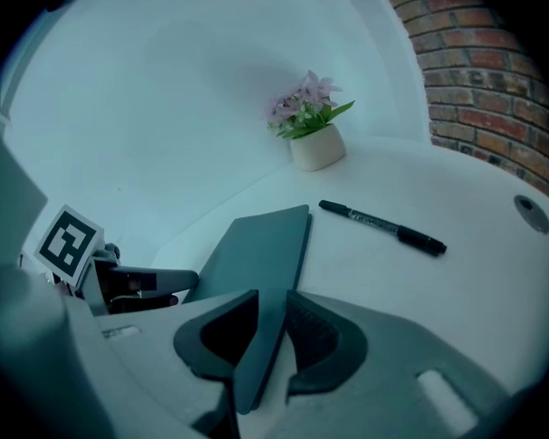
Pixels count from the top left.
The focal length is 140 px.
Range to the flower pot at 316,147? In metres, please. 0.259 m.
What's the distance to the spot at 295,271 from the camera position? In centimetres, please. 12.8 cm.
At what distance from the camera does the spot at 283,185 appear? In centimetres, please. 30.8 cm.
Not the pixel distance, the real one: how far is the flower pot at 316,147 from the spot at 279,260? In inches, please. 9.5 in.
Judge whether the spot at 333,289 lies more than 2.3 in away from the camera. Yes.
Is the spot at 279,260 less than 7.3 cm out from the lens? No.
